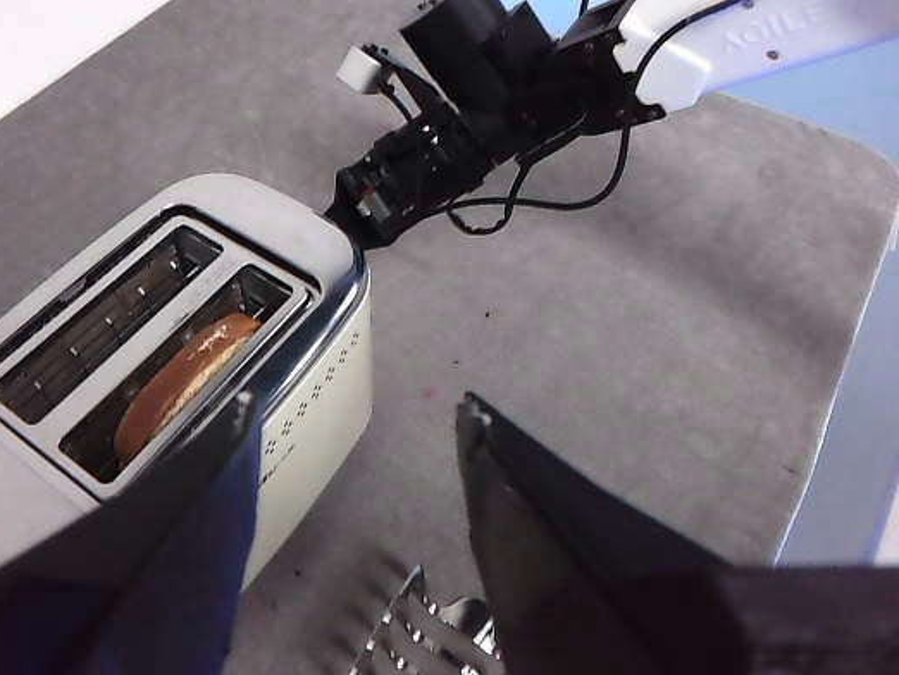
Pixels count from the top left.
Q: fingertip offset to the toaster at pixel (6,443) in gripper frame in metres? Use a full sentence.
The fingertips will meet the toaster at pixel (6,443) after a gripper-frame move of 0.173 meters left, 0.145 meters down and 0.213 meters forward.
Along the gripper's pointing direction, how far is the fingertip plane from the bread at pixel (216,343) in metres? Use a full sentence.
Only counting the approach direction, the bread at pixel (216,343) is forward of the fingertip plane by 0.262 meters.
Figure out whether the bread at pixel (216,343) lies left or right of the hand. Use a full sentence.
To line up with the bread at pixel (216,343), the gripper must shift left.
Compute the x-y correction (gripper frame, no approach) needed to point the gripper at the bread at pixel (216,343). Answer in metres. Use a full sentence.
The alignment correction needed for the bread at pixel (216,343) in the tool frame is 0.077 meters left and 0.115 meters down.
